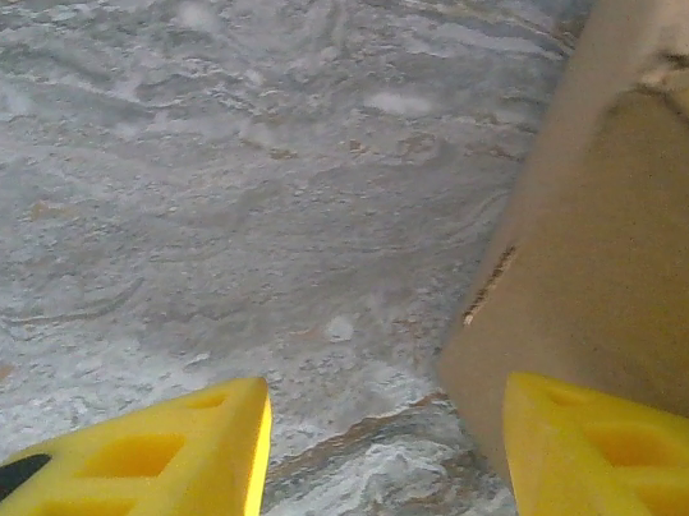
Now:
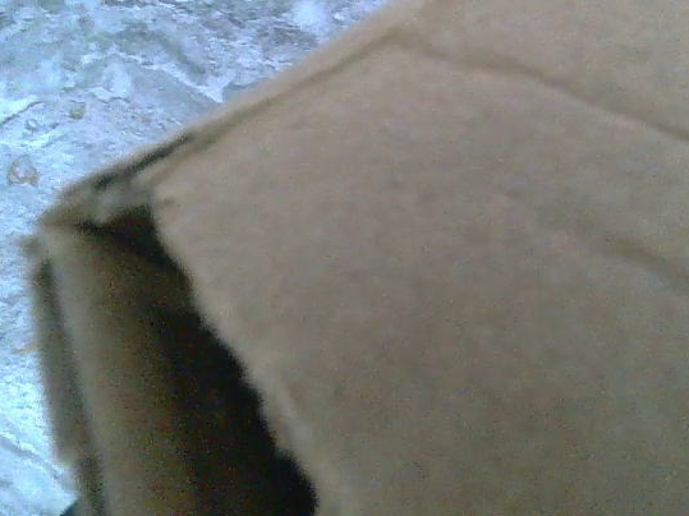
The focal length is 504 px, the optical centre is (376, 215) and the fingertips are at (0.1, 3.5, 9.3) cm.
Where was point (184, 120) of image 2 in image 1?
[102, 124]
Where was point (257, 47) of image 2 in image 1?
[157, 50]
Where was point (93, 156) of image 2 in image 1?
[12, 174]
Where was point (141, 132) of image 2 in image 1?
[60, 142]
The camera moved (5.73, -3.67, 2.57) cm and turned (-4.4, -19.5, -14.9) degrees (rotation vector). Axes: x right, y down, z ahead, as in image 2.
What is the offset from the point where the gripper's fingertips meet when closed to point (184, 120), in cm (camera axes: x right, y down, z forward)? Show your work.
Match in image 1: (102, 124)
Lens distortion: small
With the camera's turn undone = (102, 124) rotated by (4.4, 19.5, 14.9) degrees = (324, 54)
Disparity in x = 324 - 184 = 140 px
Pixels from centre = 324 - 376 = -52 px
Depth = (focal length * move right - pixels from centre * move ahead) / disparity = (504 * 5.73 - (-52) * 2.57) / 140 = (2887.92 - (-133.64)) / 140 = 3021.56 / 140 = 21.6 cm
Right of the camera = (x - centre x) * depth / focal length = (184 - 376) * 21.6 / 504 = -8.2 cm
Down from the camera = (y - centre y) * depth / focal length = (120 - 215) * 21.6 / 504 = -4.1 cm
From the fingertips = (right, down, depth) - fingertips = (-8.2, -4.1, 21.6) - (0.1, 3.5, 9.3) = (-8.3, -7.6, 12.3) cm
Would closing now pinch that exact spot? no
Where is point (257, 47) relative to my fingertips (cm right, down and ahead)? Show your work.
Match in image 1: (157, 50)
Lens distortion: small
With the camera's turn undone = (157, 50) rotated by (4.4, 19.5, 14.9) degrees = (387, -9)
Disparity in x = 387 - 257 = 130 px
Pixels from centre = 387 - 376 = 11 px
Depth = (focal length * move right - pixels from centre * move ahead) / disparity = (504 * 5.73 - 11 * 2.57) / 130 = (2887.92 - 28.27) / 130 = 2859.65 / 130 = 22.0 cm
Right of the camera = (x - centre x) * depth / focal length = (257 - 376) * 22.0 / 504 = -5.2 cm
Down from the camera = (y - centre y) * depth / focal length = (47 - 215) * 22.0 / 504 = -7.3 cm
From the fingertips = (right, down, depth) - fingertips = (-5.2, -7.3, 22.0) - (0.1, 3.5, 9.3) = (-5.3, -10.8, 12.7) cm
Would closing now pinch that exact spot? no
